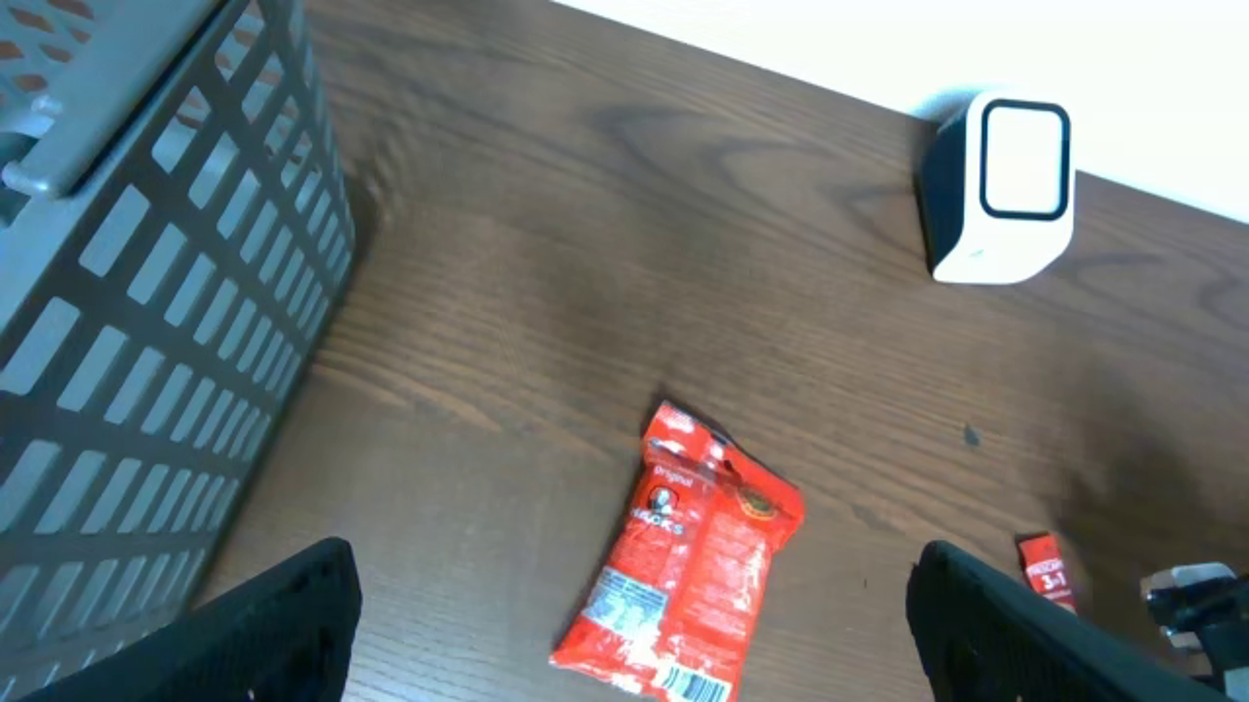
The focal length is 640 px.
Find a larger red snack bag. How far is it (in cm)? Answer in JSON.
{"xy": [656, 640], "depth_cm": 35.9}
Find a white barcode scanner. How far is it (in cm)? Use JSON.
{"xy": [996, 176], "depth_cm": 44.5}
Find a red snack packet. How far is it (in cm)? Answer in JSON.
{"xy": [1039, 548], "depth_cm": 44.3}
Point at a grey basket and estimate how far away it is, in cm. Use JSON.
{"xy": [180, 233], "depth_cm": 20.1}
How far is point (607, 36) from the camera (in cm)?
52.2
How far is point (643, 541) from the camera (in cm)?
37.4
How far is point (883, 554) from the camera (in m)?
0.43
